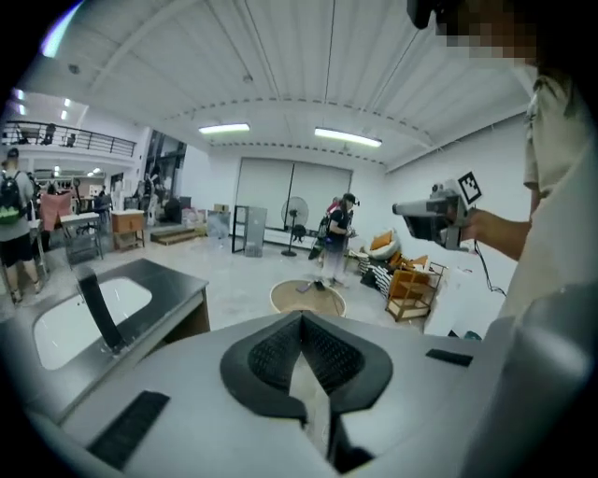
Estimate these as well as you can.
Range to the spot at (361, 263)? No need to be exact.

2.97 m

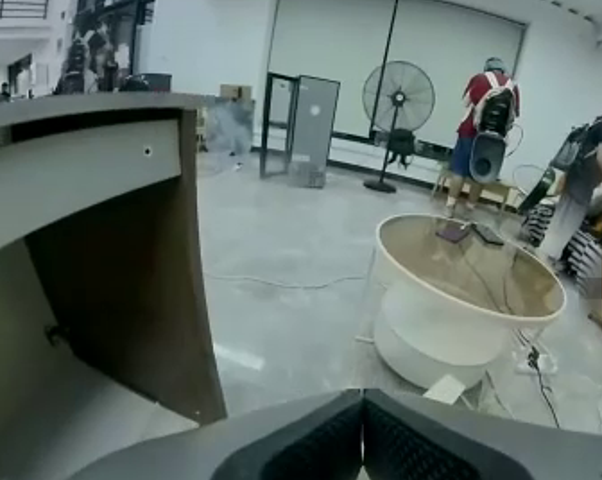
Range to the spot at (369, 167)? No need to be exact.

3.84 m

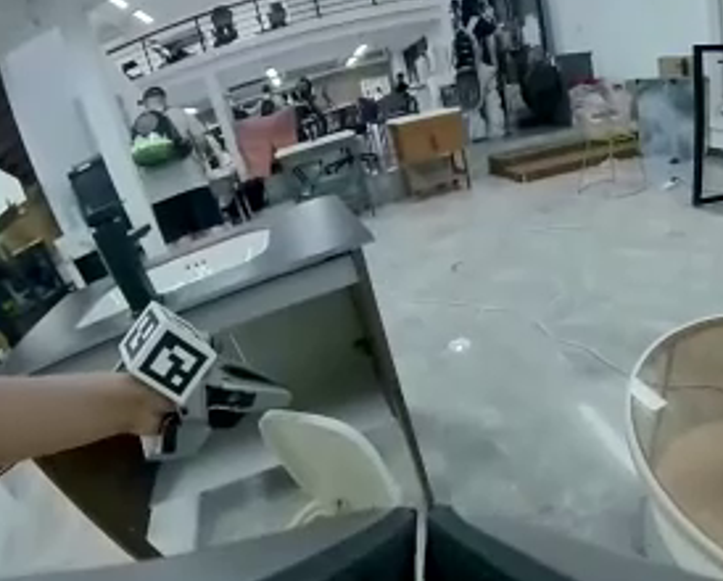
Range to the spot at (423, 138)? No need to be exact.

3.53 m

